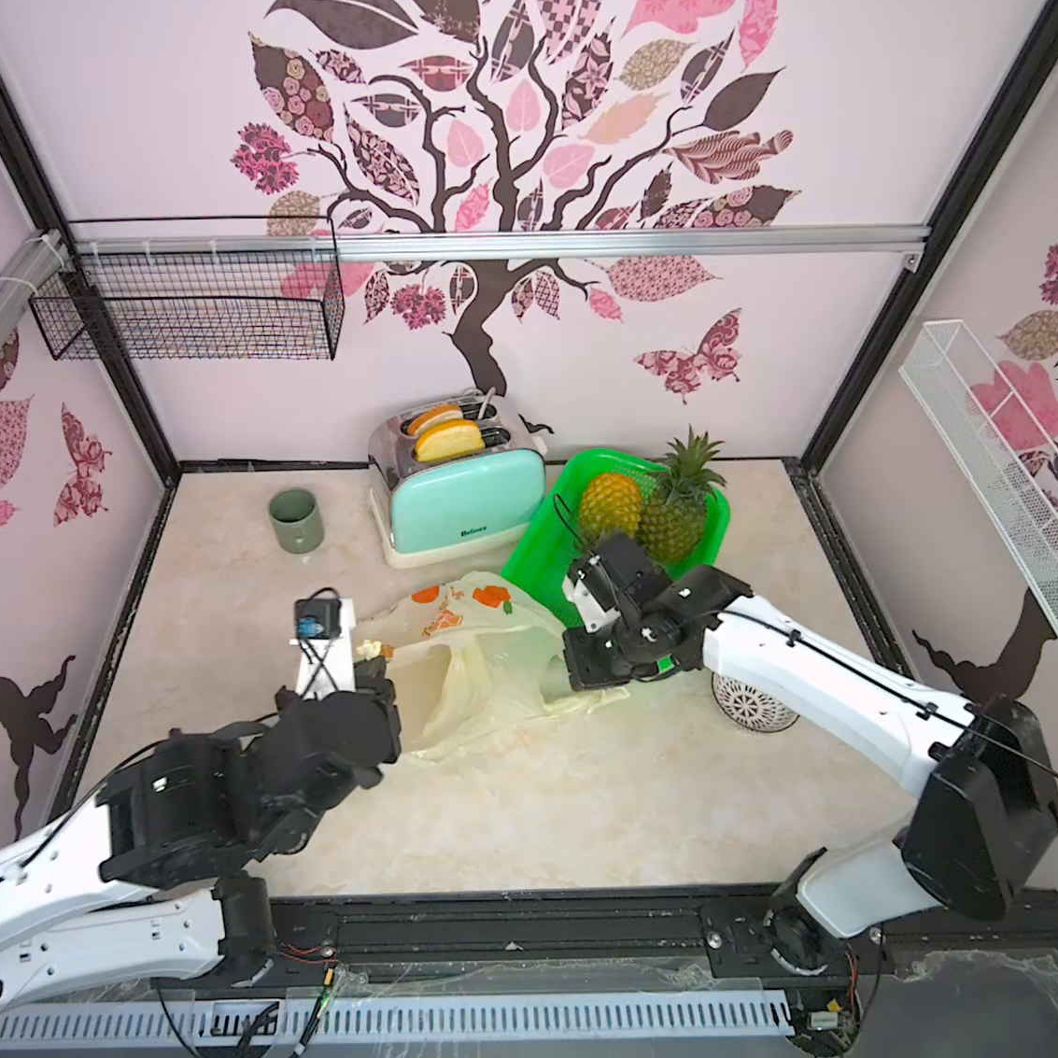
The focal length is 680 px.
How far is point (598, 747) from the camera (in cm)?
90.4
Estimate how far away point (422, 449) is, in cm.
99.1
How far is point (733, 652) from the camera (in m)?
0.55
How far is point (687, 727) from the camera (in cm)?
91.8
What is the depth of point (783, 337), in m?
1.11
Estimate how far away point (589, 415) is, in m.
1.21
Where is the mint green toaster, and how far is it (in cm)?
(464, 509), 98.6 cm
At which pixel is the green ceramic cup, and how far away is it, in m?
(294, 514), 1.080 m
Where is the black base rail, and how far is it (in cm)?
(444, 945), 76.3 cm
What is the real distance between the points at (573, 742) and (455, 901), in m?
0.25
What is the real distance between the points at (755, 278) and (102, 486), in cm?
104.8
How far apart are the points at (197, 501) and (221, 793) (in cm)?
90.6
